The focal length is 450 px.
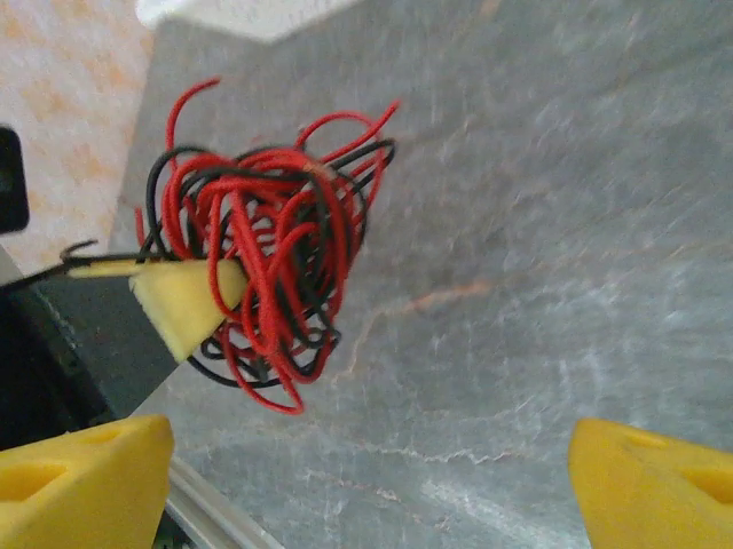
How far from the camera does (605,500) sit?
0.08m

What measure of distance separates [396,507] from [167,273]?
0.18 metres

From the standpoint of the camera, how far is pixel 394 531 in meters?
0.24

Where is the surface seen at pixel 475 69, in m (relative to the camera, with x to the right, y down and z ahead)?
(0.061, -0.117, 0.259)

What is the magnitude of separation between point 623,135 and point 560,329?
0.09m

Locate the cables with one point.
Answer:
(269, 246)

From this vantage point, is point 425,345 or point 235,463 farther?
point 235,463

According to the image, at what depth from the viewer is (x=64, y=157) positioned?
24.71 inches

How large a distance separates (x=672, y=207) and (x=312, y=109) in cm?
26.4

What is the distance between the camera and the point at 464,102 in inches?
10.24

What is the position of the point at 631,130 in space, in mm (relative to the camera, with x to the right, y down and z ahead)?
(116, -62, 198)

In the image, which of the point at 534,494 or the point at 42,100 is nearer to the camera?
the point at 534,494

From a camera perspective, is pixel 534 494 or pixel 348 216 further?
pixel 534 494

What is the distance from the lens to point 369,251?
0.29 meters

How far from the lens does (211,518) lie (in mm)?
354

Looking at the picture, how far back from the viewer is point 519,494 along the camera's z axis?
0.668 feet

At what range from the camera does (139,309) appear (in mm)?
154

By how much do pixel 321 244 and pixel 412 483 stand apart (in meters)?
0.15
